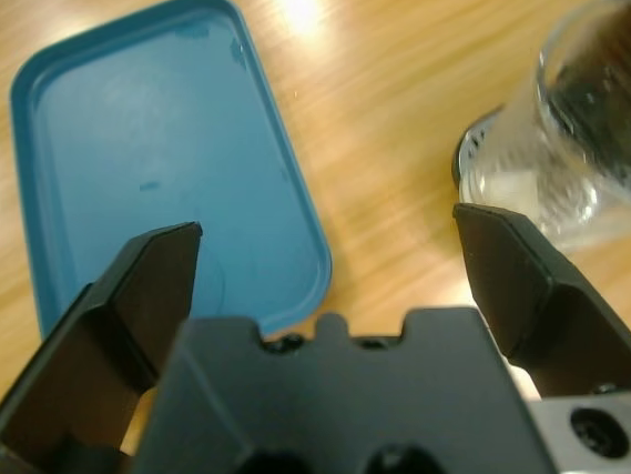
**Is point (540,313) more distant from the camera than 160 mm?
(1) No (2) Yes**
(1) No

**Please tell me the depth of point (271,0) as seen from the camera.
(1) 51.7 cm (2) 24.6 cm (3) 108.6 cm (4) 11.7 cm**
(2) 24.6 cm

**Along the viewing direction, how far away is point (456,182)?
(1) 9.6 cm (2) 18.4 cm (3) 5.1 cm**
(2) 18.4 cm

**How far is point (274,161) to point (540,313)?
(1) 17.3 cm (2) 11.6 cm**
(1) 17.3 cm

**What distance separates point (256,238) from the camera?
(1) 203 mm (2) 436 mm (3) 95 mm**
(1) 203 mm

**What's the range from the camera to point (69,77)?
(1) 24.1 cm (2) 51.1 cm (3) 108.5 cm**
(1) 24.1 cm

